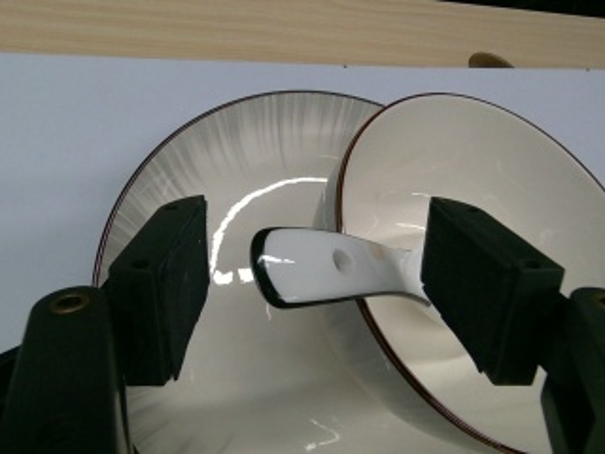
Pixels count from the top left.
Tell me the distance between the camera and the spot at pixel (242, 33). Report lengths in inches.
~10.6 inches.
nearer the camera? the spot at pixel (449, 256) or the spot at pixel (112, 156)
The spot at pixel (449, 256).
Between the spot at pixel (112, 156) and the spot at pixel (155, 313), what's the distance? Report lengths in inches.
~5.4 inches.
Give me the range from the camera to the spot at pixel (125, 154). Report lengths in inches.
~7.3 inches.
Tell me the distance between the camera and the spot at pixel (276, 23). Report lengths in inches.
~11.1 inches.
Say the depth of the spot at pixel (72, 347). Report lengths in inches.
~2.2 inches.
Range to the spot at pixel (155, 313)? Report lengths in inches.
~2.6 inches.
